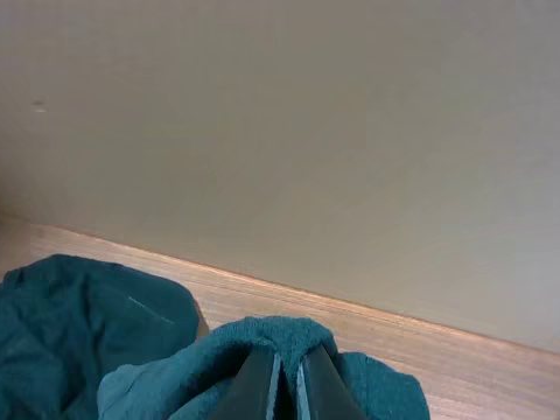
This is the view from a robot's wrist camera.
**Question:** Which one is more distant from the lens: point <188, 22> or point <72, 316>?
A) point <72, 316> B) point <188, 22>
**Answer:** A

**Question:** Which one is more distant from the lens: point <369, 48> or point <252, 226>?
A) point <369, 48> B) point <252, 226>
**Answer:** B

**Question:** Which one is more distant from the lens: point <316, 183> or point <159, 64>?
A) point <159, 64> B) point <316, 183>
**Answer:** B

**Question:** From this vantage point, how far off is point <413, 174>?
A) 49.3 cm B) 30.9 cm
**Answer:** A

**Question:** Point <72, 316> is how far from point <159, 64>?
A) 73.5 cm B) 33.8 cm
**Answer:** B

